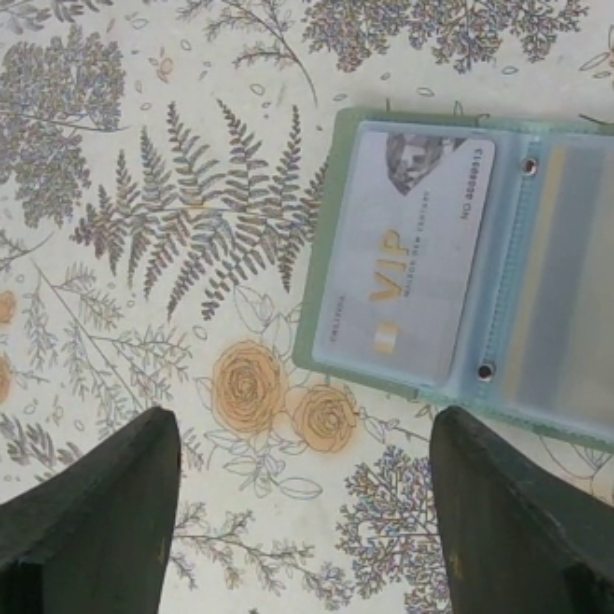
depth from camera for the sage-green card holder
0.263 metres
length the pale VIP card please
0.091 metres
